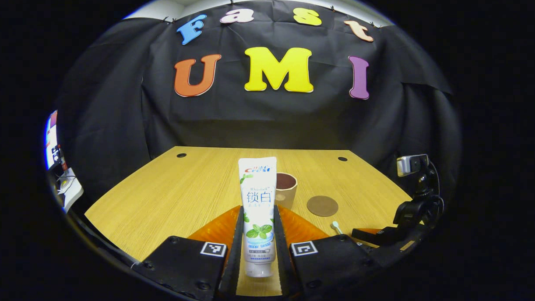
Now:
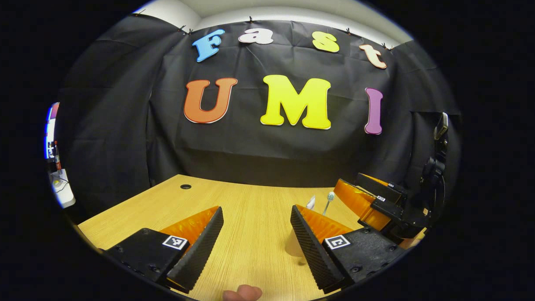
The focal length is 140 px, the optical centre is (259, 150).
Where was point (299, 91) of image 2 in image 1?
[280, 59]
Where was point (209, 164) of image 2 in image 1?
[201, 133]
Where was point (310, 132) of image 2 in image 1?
[293, 96]
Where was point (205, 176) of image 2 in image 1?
[198, 144]
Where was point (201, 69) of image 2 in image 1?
[187, 51]
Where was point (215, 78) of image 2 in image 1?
[200, 56]
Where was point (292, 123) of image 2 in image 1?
[275, 88]
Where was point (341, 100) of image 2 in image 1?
[323, 66]
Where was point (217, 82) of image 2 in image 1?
[202, 59]
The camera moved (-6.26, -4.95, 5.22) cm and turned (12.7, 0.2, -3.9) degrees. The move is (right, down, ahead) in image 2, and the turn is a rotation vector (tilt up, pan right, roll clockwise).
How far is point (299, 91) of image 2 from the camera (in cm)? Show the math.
Match in image 1: (280, 59)
Lens distortion: too large to triangulate
Depth by eye: about 61.9 cm
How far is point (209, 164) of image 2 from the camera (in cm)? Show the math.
Match in image 1: (201, 133)
Lens distortion: small
Without the rotation = (201, 133) rotated by (-12.7, -0.2, 3.9) degrees = (201, 160)
Shift in x = 201 - 209 = -8 px, too small to triangulate
Depth by eye: about 66.2 cm
